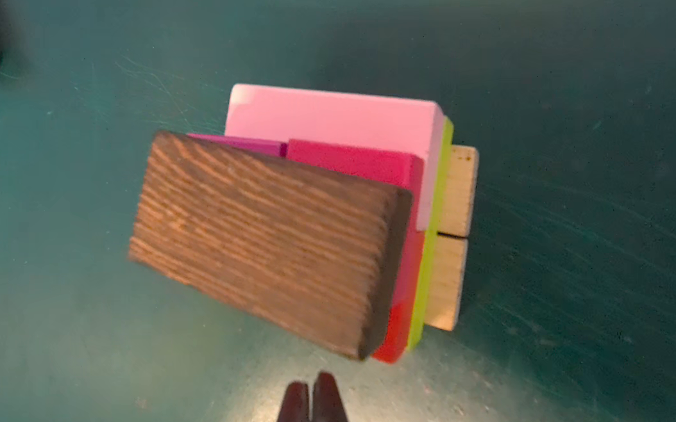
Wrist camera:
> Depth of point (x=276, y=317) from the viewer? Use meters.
The camera is 0.086 m from point (x=276, y=317).
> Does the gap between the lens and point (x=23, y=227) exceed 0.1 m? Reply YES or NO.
YES
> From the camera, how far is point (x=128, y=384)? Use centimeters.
Its depth is about 19.5 cm.
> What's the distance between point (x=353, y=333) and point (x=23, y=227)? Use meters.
About 0.229 m, straight-line.
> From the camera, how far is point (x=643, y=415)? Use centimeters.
Point (x=643, y=415) sits about 12.9 cm away.
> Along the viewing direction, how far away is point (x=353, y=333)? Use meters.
The camera is 0.081 m from point (x=353, y=333).
